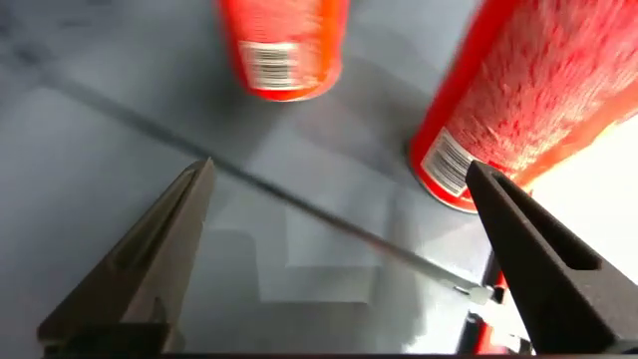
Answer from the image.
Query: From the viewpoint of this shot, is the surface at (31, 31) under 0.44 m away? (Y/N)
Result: Y
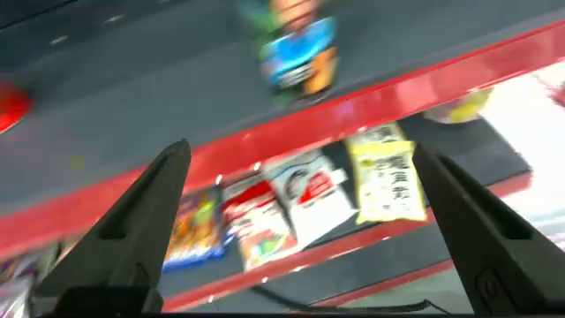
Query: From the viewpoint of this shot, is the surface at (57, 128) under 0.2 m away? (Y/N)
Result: N
